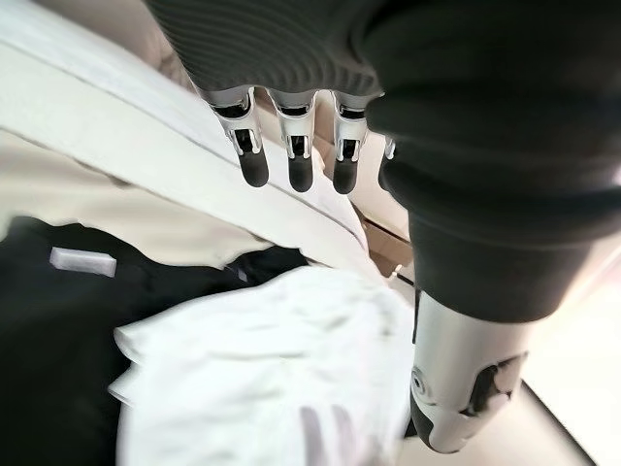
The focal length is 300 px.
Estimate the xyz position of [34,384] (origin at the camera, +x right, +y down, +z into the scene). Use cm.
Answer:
(-16.1, 7.4, 16.5)

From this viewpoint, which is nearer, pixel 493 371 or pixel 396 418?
pixel 493 371

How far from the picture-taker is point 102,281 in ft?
0.817

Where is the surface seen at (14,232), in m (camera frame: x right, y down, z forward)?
(-0.251, -0.016, 0.240)

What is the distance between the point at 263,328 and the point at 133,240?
173mm

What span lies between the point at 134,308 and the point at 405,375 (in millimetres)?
252

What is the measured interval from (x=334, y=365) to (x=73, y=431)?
0.612 feet

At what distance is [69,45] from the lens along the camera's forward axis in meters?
0.720

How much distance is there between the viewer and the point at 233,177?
0.690 meters

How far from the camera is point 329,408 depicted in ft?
0.790

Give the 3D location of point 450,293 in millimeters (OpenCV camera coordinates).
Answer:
(26, 9, 62)

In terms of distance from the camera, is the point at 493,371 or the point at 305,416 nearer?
the point at 493,371

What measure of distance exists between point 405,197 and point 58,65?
35.42 inches

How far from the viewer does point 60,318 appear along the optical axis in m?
0.204

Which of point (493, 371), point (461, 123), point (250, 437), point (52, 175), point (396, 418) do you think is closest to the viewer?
point (461, 123)

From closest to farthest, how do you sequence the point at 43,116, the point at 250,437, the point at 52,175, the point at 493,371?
the point at 493,371
the point at 250,437
the point at 52,175
the point at 43,116

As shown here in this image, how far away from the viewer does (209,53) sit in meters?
0.074

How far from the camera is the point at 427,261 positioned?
0.209 feet

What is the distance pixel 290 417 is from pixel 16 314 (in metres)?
0.195

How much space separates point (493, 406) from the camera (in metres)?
0.072

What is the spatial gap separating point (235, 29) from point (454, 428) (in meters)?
0.107

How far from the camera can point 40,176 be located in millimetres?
321
